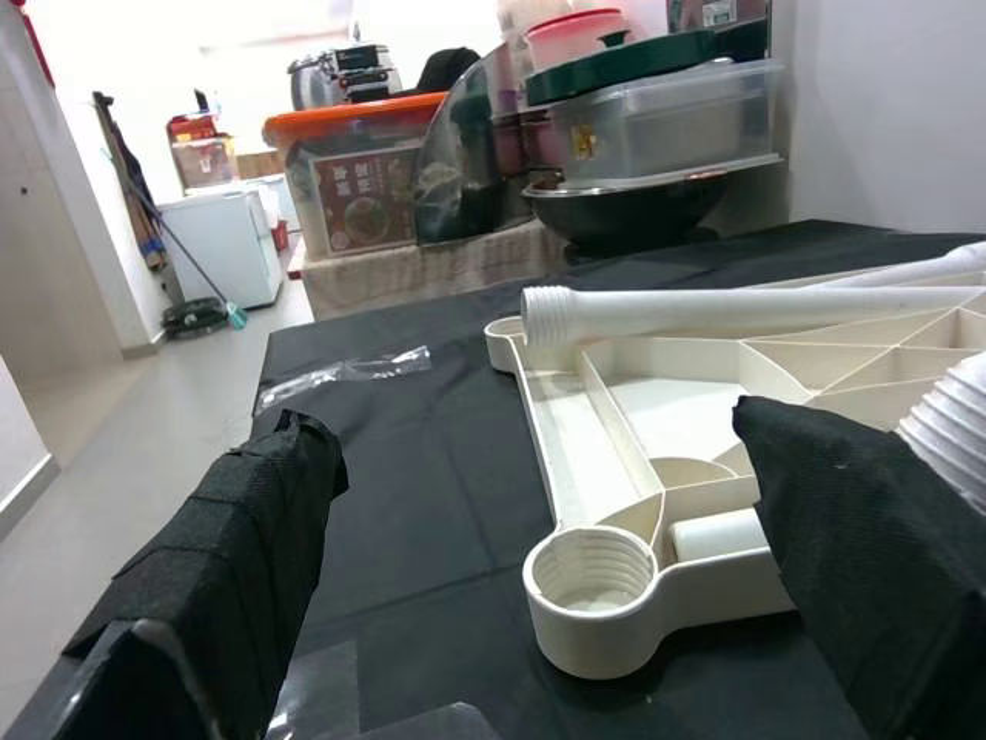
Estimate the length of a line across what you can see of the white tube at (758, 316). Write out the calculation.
Actual size ~ 27.8 cm
Edge pixels: (523, 316), (892, 316)
Size in pixels = 892 - 523 = 369 px
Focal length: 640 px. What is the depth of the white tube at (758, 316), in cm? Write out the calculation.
Distance = focal length * actual size / size in pixels = 640 * 27.8 / 369 = 48.2 cm
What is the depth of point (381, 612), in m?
0.298
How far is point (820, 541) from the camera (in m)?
0.082
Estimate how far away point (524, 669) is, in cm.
25.7
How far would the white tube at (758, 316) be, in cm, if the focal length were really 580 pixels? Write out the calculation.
Distance = focal length * actual size / size in pixels = 580 * 27.8 / 369 = 43.7 cm
